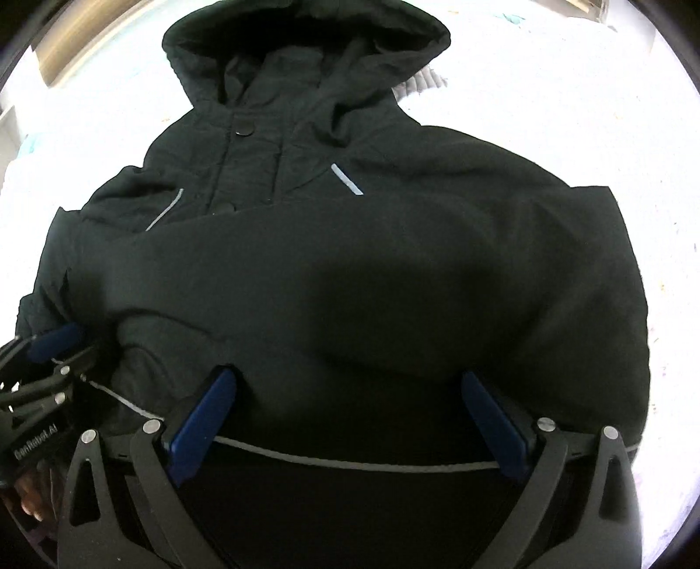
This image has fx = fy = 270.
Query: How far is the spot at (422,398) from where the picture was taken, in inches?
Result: Seen from the camera, the spot at (422,398) lies at a depth of 4.2 inches.
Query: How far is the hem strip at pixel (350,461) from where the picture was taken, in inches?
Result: Seen from the camera, the hem strip at pixel (350,461) lies at a depth of 3.8 inches.
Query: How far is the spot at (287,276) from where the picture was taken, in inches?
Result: Seen from the camera, the spot at (287,276) lies at a depth of 4.4 inches.
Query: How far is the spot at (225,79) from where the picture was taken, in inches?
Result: Seen from the camera, the spot at (225,79) lies at a depth of 8.0 inches.
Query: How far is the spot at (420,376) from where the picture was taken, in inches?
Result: Seen from the camera, the spot at (420,376) lies at a depth of 4.3 inches.
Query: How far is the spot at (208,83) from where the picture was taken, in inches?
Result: Seen from the camera, the spot at (208,83) lies at a depth of 7.7 inches.
